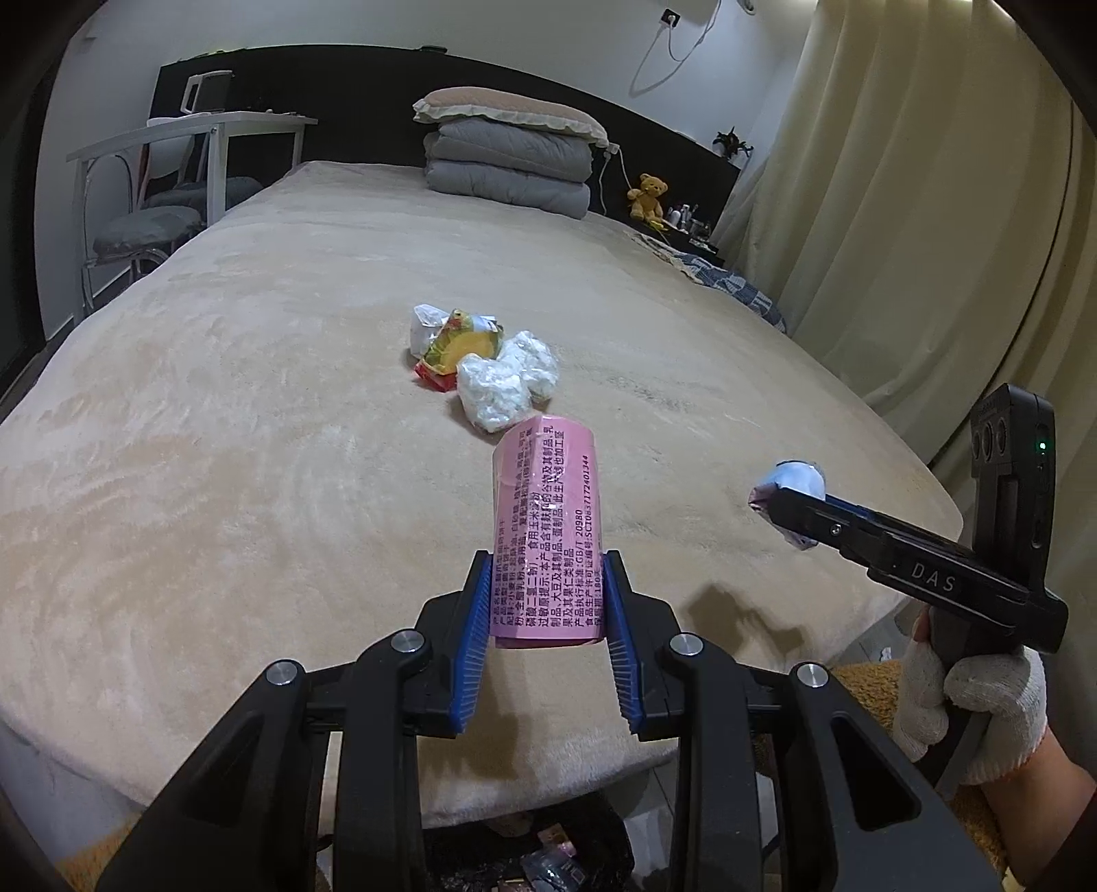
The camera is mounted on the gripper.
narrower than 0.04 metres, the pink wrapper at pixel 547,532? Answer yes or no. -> Yes.
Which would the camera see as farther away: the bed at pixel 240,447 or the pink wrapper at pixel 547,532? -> The bed.
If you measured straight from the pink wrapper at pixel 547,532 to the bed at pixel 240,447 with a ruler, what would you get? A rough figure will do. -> Around 22 centimetres.
